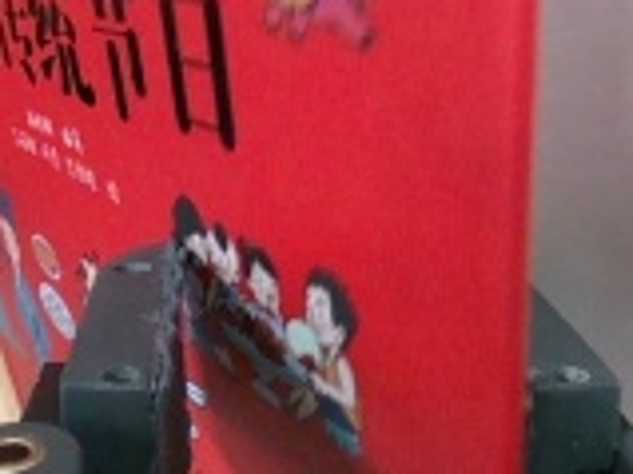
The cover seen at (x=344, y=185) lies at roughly 3.2 in from the camera.
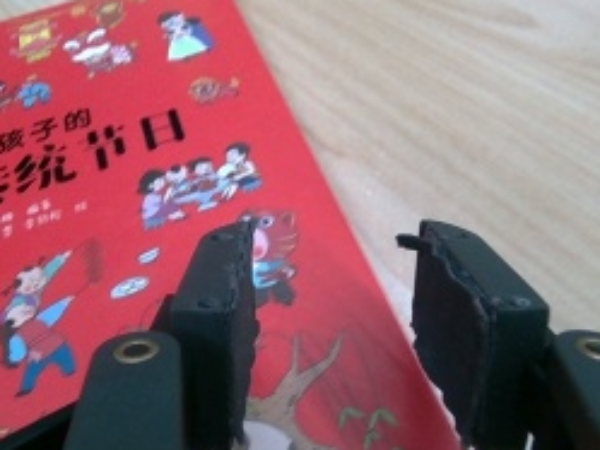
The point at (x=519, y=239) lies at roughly 5.7 in from the camera.
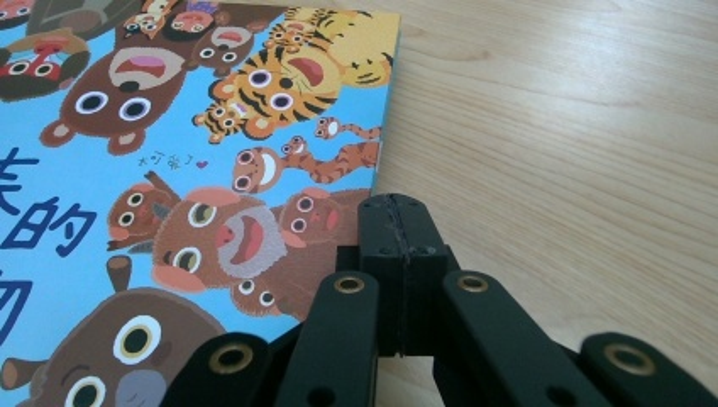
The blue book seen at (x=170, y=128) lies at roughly 5.0 in from the camera.
